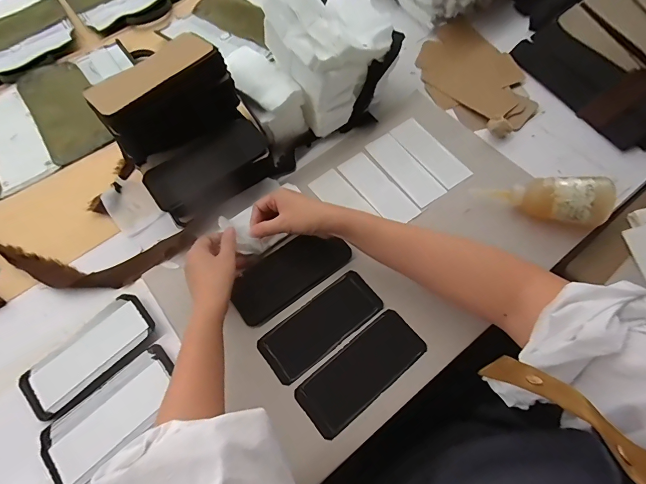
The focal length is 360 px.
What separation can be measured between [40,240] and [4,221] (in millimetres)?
78

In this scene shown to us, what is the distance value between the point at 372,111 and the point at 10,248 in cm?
61.2

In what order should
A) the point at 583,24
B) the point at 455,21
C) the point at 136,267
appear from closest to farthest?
the point at 136,267 < the point at 583,24 < the point at 455,21

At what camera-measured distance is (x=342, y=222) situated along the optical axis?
444 mm

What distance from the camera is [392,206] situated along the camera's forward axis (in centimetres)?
53.9

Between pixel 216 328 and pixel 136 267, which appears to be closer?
pixel 216 328

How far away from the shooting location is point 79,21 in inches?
30.00

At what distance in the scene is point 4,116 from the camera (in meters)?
0.66

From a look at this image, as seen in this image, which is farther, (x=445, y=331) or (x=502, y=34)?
(x=502, y=34)

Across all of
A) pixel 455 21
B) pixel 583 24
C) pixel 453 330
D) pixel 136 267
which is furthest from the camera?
pixel 455 21

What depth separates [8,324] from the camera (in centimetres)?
49.6

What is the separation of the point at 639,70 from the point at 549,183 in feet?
0.87

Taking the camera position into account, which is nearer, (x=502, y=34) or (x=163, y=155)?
(x=163, y=155)

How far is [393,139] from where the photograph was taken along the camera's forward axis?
1.939 ft

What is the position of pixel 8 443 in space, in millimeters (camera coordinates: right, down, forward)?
(-371, 238, 422)

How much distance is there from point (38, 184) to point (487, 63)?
795mm

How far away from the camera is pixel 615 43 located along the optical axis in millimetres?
561

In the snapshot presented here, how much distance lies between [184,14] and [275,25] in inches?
14.46

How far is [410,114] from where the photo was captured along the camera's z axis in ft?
2.01

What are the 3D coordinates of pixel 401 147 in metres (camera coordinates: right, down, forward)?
(0.129, -0.153, 0.581)

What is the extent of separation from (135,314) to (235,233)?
171 mm

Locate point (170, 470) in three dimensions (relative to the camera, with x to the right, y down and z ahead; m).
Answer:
(-0.111, 0.166, 0.258)

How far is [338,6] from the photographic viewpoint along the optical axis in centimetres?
57.4
